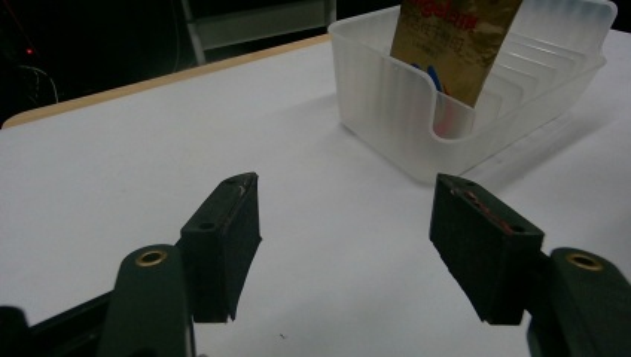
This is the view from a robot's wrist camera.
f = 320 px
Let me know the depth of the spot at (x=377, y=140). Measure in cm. It's 28.1 cm away.
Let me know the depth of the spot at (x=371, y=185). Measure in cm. It's 26.2 cm away.
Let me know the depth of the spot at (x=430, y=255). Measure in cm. It's 21.1 cm away.
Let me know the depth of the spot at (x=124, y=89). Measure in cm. It's 40.5 cm away.
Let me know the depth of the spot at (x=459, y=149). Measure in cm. It's 22.7 cm away.
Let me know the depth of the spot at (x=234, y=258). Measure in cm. It's 7.9 cm away.
